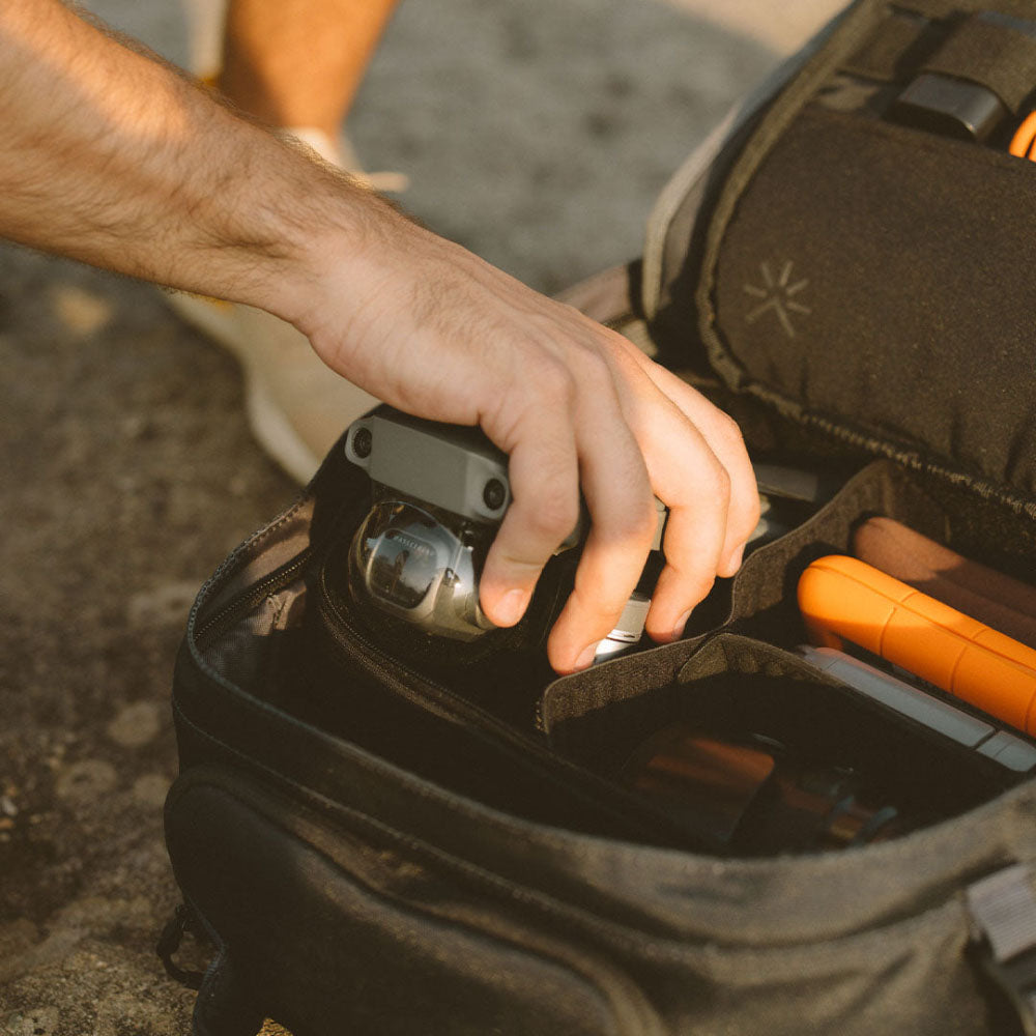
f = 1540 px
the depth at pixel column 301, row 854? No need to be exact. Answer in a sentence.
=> Measured from the camera, pixel column 301, row 854 is 53 centimeters away.
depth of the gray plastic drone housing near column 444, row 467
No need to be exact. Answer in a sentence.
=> The depth of the gray plastic drone housing near column 444, row 467 is 55 centimeters.
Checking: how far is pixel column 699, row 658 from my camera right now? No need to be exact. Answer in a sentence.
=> The camera is separated from pixel column 699, row 658 by 57 centimeters.
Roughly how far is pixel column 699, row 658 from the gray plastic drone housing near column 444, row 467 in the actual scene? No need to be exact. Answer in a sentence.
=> Pixel column 699, row 658 and the gray plastic drone housing near column 444, row 467 are 12 centimeters apart.
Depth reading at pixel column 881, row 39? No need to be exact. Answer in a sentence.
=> The distance from the camera to pixel column 881, row 39 is 71 centimeters.
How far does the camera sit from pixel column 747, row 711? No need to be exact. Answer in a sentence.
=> The z-distance from the camera to pixel column 747, row 711 is 59 centimeters.
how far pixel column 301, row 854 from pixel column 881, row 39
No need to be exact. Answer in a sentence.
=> The real-world distance between pixel column 301, row 854 and pixel column 881, row 39 is approximately 45 centimeters.
